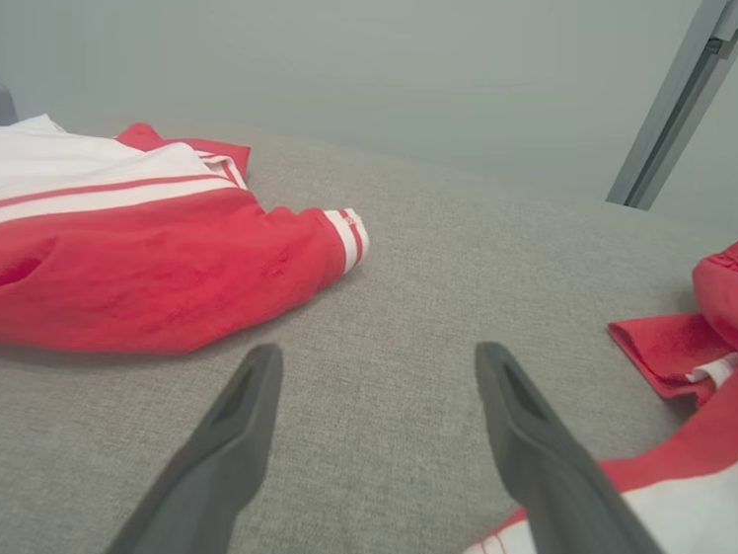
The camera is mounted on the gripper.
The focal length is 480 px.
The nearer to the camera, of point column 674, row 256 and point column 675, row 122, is point column 674, row 256.
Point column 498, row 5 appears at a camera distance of 0.61 metres.
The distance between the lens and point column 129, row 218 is 0.21 metres.
